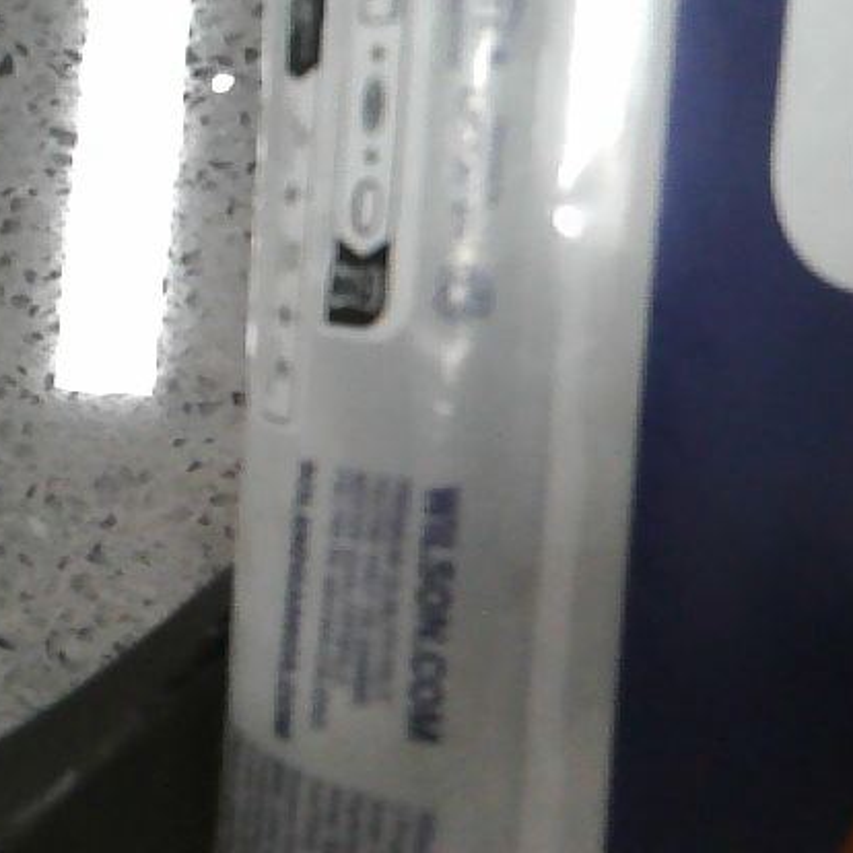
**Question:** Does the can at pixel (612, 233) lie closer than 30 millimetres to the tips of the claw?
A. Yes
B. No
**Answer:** B

